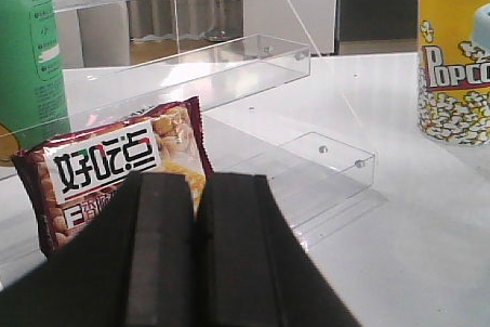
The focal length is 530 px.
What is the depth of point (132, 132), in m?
0.370
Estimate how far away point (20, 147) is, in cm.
36.4
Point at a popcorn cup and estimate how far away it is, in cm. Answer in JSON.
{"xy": [458, 72], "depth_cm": 55.2}
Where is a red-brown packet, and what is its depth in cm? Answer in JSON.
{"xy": [70, 174], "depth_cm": 34.3}
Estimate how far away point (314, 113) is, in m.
0.693
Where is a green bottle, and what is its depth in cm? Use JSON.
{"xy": [3, 14], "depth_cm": 34.1}
